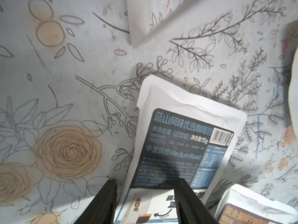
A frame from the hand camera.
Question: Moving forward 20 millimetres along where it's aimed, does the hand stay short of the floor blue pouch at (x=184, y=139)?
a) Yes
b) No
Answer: b

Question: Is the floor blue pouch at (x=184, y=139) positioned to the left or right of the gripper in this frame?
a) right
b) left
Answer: a

